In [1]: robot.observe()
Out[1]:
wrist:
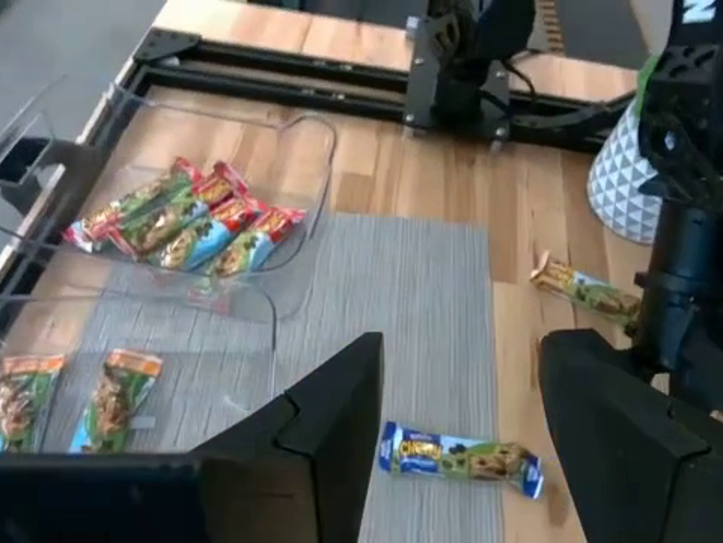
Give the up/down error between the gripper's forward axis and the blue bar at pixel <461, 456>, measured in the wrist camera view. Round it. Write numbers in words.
down: twenty-one centimetres
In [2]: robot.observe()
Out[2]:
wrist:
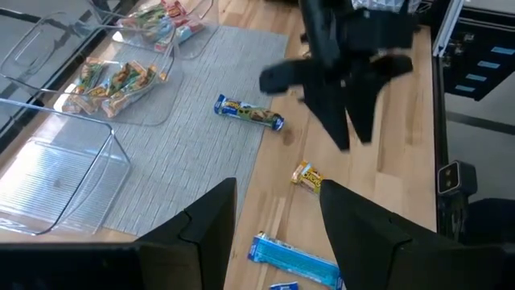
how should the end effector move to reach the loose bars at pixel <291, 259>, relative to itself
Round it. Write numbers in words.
right: three centimetres, then down: twenty-one centimetres, then forward: nineteen centimetres
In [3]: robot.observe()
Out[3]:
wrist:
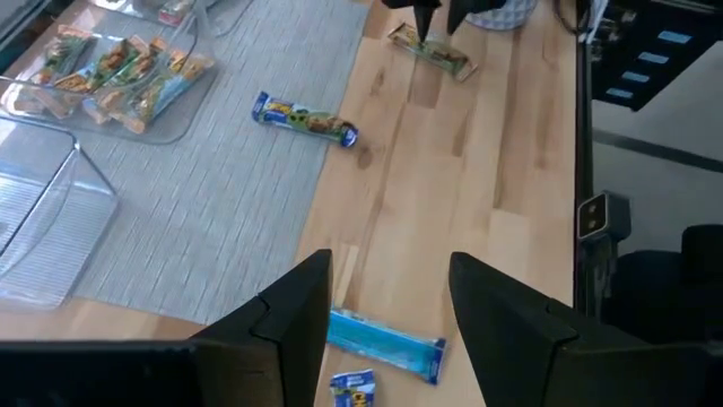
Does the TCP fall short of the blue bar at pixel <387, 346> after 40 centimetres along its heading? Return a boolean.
false
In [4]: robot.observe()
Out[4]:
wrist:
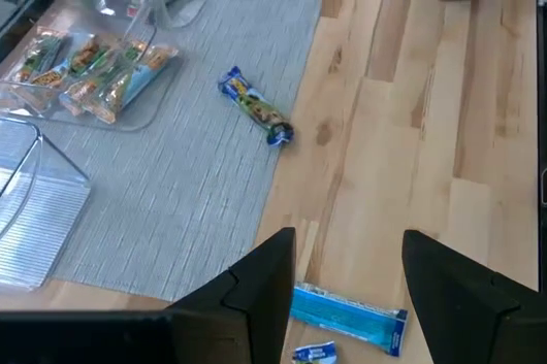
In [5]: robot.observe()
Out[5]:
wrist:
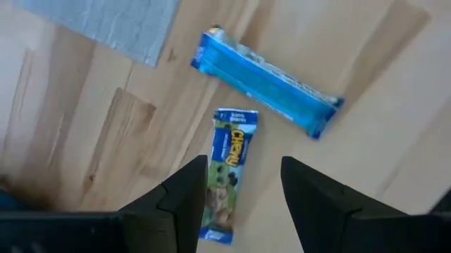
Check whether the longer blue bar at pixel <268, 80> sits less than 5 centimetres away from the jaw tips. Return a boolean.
false
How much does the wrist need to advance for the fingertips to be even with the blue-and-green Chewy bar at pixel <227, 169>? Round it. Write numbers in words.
nine centimetres
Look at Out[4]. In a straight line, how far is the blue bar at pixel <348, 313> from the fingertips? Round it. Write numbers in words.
twenty-two centimetres
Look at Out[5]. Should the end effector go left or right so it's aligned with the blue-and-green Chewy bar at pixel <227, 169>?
left
